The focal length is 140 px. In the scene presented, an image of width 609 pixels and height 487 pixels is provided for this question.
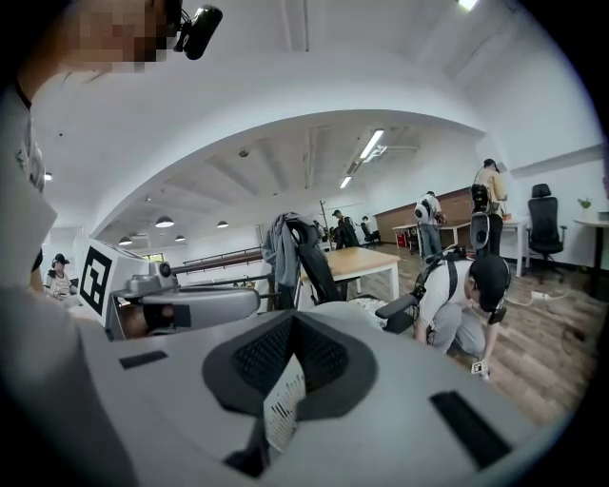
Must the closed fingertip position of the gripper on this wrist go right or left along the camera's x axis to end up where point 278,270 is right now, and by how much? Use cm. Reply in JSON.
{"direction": "left", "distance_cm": 9.4}

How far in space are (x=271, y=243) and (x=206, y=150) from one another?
1312 millimetres

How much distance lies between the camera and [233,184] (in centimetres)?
429.1

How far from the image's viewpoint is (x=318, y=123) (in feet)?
3.70

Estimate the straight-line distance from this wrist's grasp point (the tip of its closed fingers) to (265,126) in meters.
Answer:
1.48

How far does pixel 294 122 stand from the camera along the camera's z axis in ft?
3.54

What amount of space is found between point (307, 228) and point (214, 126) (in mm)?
1446

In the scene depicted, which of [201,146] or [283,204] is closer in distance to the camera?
[201,146]

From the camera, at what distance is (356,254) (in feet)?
4.77

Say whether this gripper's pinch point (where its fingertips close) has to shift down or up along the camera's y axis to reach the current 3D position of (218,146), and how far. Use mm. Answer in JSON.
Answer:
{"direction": "up", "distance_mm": 996}

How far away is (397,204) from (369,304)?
4169mm

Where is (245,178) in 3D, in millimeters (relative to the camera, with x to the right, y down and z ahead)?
(-1716, -2024, 4134)

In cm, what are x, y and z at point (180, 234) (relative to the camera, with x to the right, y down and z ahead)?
(-564.6, -39.8, 560.1)

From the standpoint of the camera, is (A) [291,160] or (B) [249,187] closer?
(A) [291,160]

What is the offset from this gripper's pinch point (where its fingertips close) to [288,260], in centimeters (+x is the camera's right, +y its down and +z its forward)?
(-4.6, 2.3, 52.0)

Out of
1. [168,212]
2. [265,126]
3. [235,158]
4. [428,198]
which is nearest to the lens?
[265,126]

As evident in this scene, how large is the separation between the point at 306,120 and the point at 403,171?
363.1 cm

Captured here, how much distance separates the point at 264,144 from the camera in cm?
280.3

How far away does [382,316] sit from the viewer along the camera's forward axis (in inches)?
21.82

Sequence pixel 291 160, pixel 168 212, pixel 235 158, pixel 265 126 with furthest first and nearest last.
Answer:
1. pixel 168 212
2. pixel 291 160
3. pixel 235 158
4. pixel 265 126

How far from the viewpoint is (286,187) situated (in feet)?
17.82

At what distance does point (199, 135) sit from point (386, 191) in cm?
501.6

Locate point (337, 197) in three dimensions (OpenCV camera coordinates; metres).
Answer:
(1.391, -1.743, 5.276)

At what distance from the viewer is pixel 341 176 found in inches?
199.24

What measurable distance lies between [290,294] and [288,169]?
4069 mm

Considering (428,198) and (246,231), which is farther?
(246,231)

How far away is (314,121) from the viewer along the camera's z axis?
1095 mm
